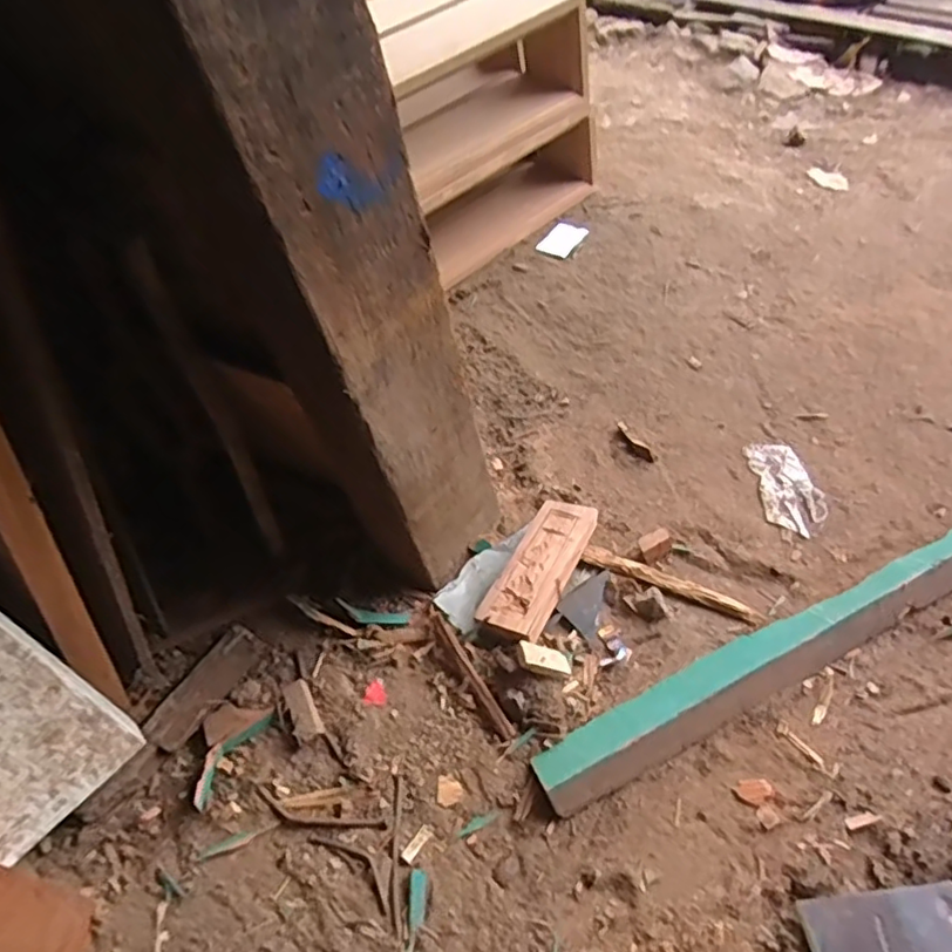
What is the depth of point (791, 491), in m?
0.759
